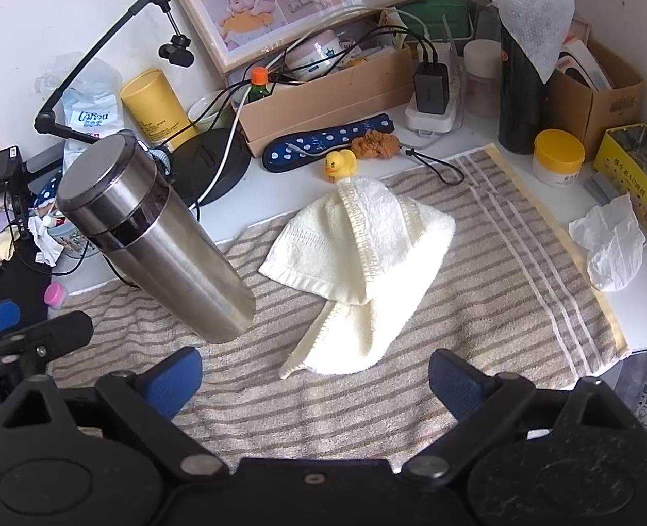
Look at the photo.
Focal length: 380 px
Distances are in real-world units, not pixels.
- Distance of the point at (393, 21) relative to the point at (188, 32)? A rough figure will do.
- 34 cm
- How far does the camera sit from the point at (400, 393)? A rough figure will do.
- 33 cm
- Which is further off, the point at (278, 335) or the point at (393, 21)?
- The point at (393, 21)
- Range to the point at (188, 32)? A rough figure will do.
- 54 cm
